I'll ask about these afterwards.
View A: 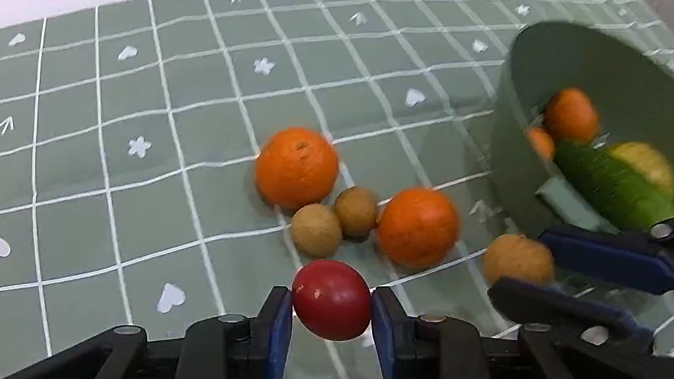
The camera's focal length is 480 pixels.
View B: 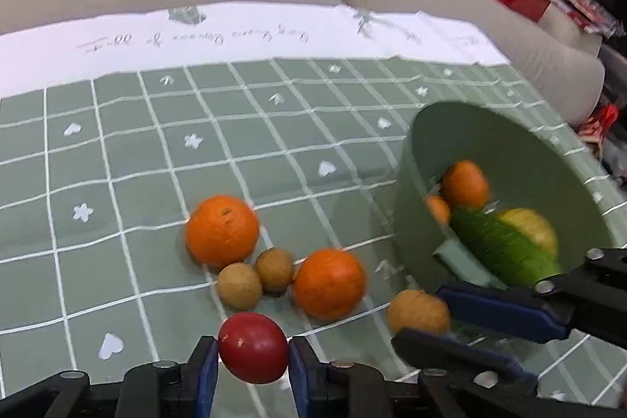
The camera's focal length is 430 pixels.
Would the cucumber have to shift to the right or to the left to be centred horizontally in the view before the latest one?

left

